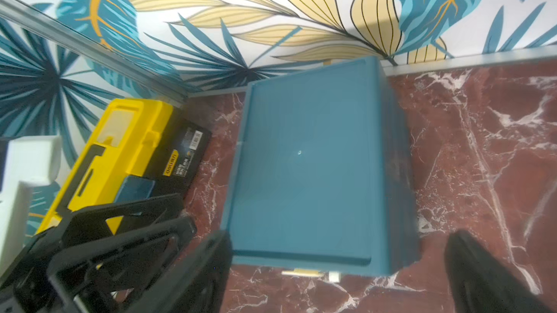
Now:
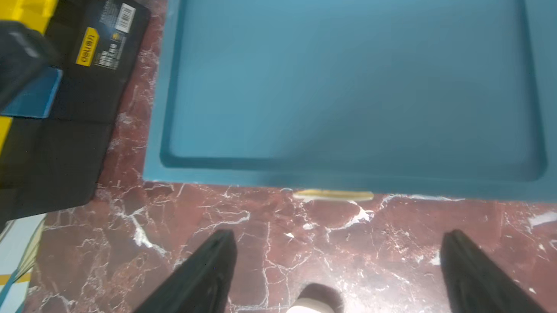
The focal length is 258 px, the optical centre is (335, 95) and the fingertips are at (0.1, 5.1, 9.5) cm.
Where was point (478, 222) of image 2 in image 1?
[436, 311]
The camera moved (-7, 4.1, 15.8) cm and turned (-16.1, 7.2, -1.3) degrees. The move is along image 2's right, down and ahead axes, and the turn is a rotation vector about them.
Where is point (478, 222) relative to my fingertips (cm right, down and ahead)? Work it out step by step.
Match in image 1: (436, 311)
Lens distortion: small
With the camera's turn undone = (436, 311) rotated by (16.1, -7.2, 1.3) degrees = (384, 206)
Disparity in x = 384 − 478 = -94 px
Pixels from centre = 384 − 335 = 49 px
Depth = (focal length × move right − pixels from centre × move ahead) / disparity = (258 × (-7) − 49 × 15.8) / (-94) = (-1806 − 774.2) / (-94) = -2580.2 / (-94) = 27.4 cm
Right of the camera ≈ 15.2 cm
Down from the camera ≈ 12.7 cm
Offset = (right, down, depth) − fingertips = (15.2, 12.7, 27.4) − (0.1, 5.1, 9.5) = (15.1, 7.6, 17.9) cm
Would the fingertips close on that exact spot? no
